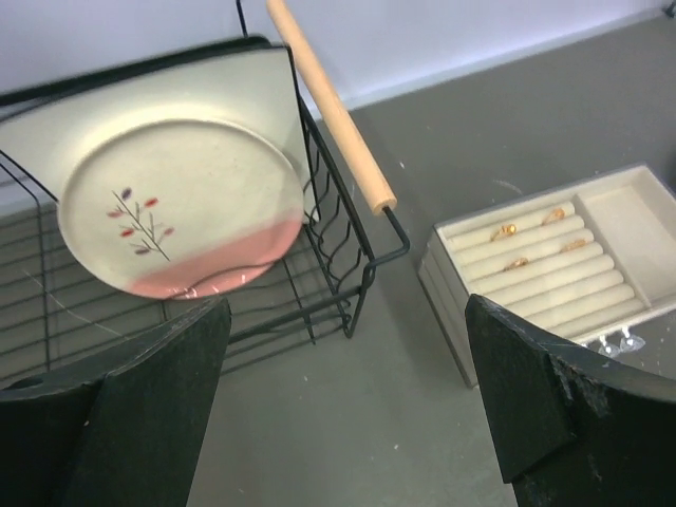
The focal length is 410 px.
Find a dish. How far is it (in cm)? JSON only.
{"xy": [182, 208], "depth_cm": 36.8}
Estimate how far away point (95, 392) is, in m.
0.07
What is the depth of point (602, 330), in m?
0.34
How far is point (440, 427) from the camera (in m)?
0.39
